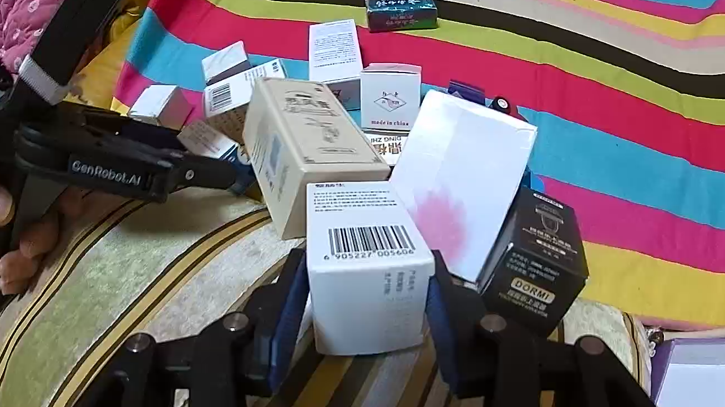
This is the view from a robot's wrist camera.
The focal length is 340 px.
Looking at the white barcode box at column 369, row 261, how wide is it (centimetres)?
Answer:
about 3.7 centimetres
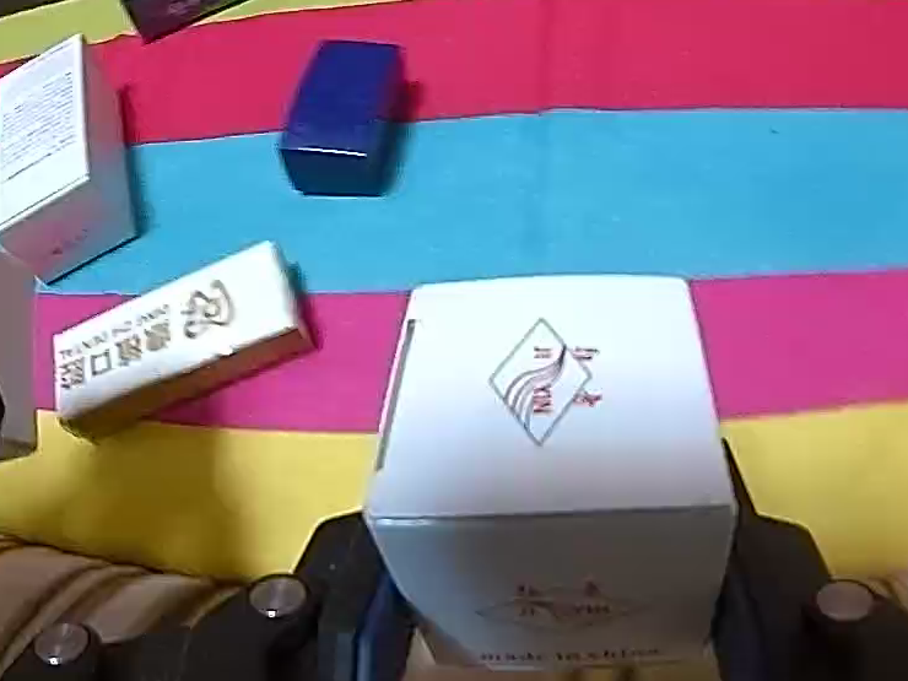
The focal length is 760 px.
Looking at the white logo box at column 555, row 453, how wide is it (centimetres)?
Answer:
about 3.9 centimetres
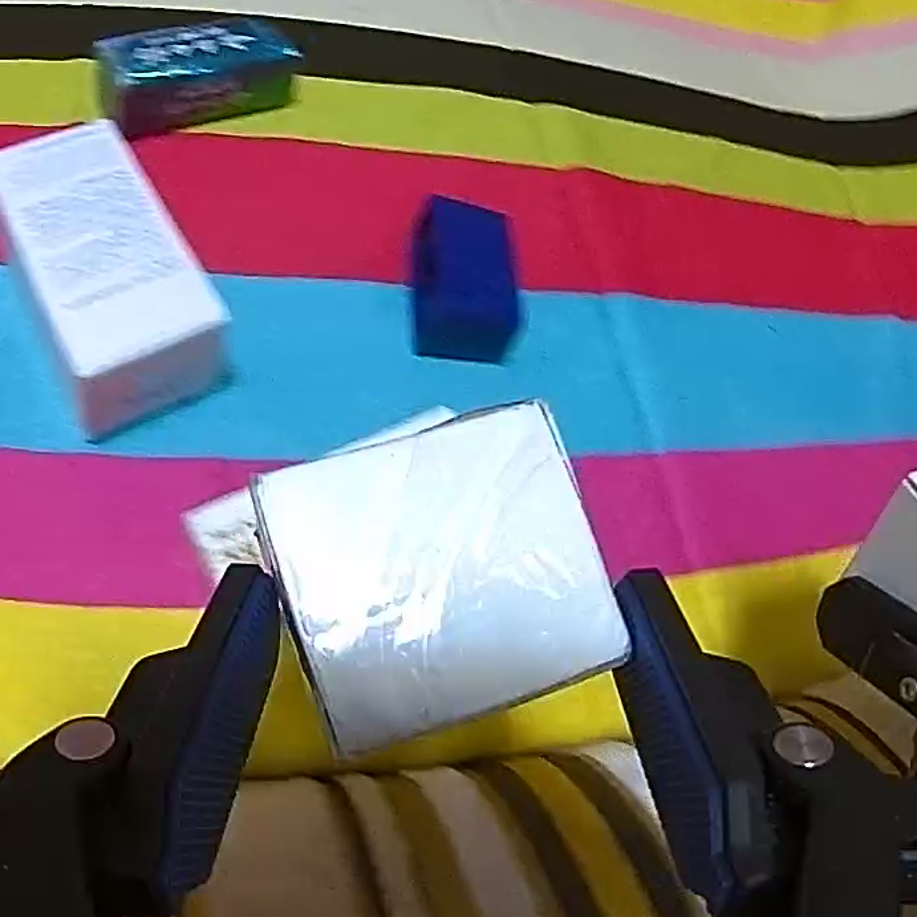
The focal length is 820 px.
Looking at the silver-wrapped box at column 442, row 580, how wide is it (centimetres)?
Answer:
about 4.1 centimetres
